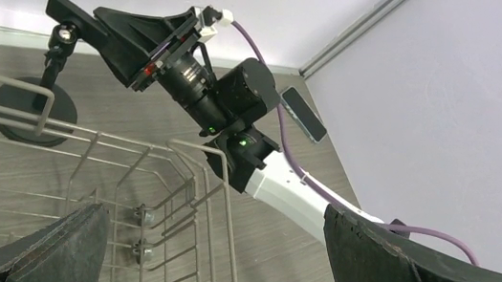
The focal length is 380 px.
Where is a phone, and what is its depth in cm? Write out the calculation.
Location: (294, 102)
Endpoints: (284, 91), (322, 138)
Apparent span = sqrt((322 - 284)^2 + (138 - 91)^2) = 60 px
Real span: about 14.7 cm
Depth = focal length * real span / apparent span = 380 * 14.7 / 60 = 93.1 cm
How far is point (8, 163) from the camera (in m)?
0.493
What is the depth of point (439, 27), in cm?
78.5
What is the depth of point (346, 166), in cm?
95.4
